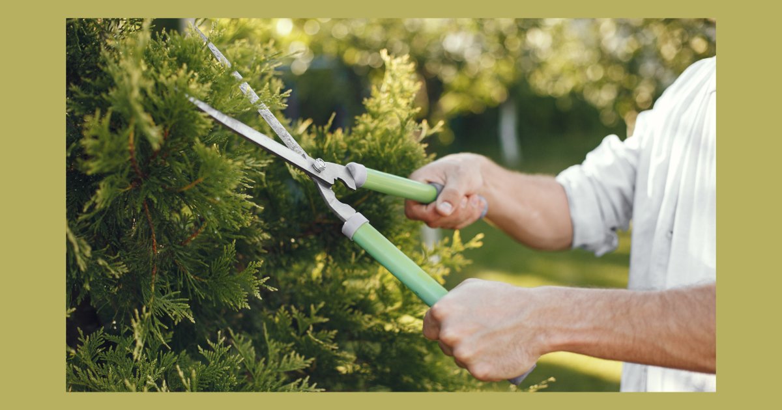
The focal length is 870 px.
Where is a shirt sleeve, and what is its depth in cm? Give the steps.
Position in the image: (602, 191)
Endpoints: (586, 249), (641, 113)
Span in the image = sqrt((641 - 586)^2 + (249 - 113)^2) = 147 px
True span ≈ 19.8 cm
Depth = focal length * true span / span in the image = 870 * 19.8 / 147 = 117.2 cm
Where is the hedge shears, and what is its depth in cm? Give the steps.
Position in the image: (350, 181)
Endpoints: (194, 25), (532, 368)
Span in the image = sqrt((532 - 194)^2 + (368 - 25)^2) = 482 px
True span ≈ 48.5 cm
Depth = focal length * true span / span in the image = 870 * 48.5 / 482 = 87.5 cm
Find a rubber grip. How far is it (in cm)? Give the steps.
Position in the image: (399, 264)
Endpoints: (357, 229), (438, 298)
Span in the image = sqrt((438 - 357)^2 + (298 - 229)^2) = 106 px
True span ≈ 10.6 cm
Depth = focal length * true span / span in the image = 870 * 10.6 / 106 = 87.0 cm
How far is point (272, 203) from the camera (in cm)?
97.9
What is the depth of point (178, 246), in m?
0.83
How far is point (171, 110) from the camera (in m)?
0.74
